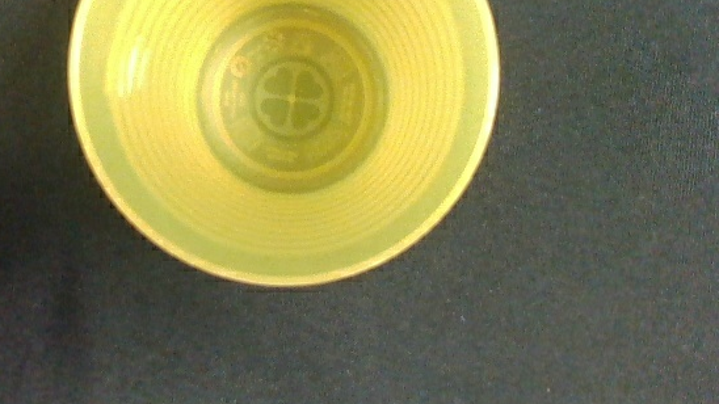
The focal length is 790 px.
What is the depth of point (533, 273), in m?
0.226
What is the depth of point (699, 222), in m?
0.225
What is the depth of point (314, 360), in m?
0.227
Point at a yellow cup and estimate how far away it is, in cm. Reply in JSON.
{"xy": [282, 53], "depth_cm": 22.7}
